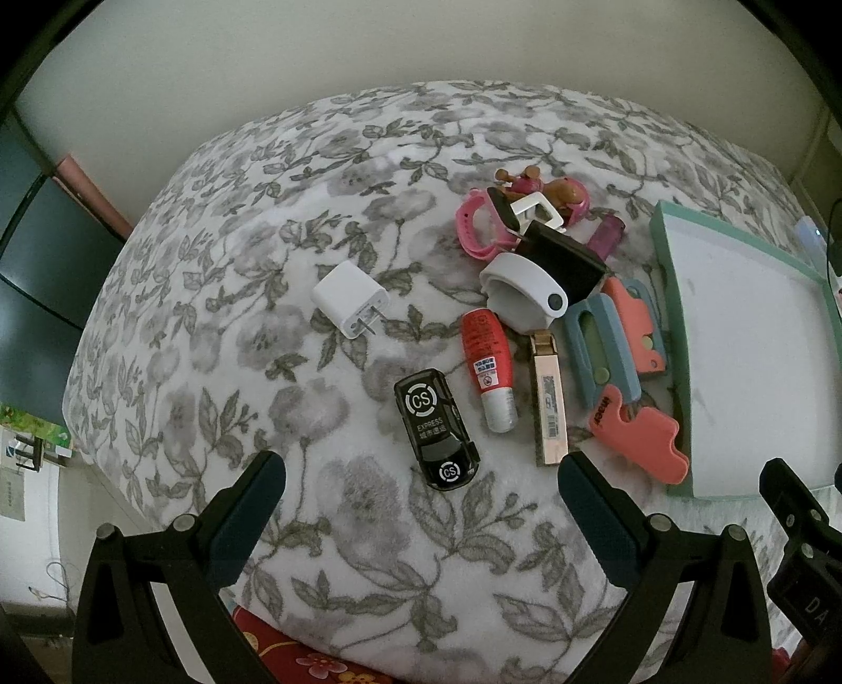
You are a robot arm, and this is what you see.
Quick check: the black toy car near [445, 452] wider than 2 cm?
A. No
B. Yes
B. Yes

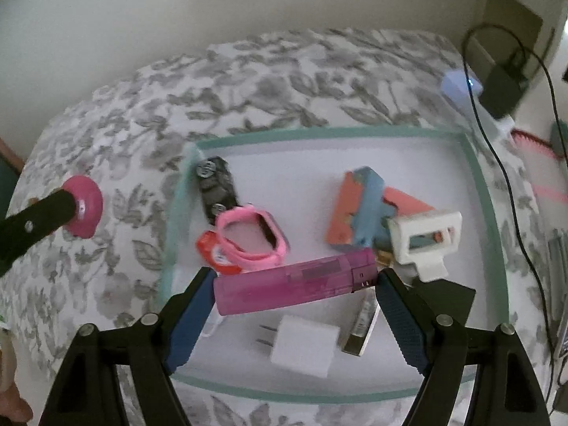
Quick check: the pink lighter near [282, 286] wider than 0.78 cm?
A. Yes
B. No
A. Yes

